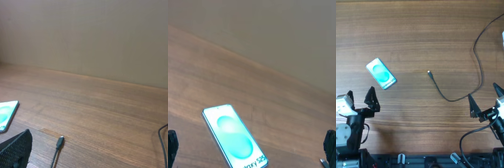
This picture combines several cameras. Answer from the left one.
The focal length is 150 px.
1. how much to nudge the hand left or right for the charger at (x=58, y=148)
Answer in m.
Left: 0.10 m
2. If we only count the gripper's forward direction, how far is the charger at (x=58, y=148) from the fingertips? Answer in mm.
Approx. 162 mm
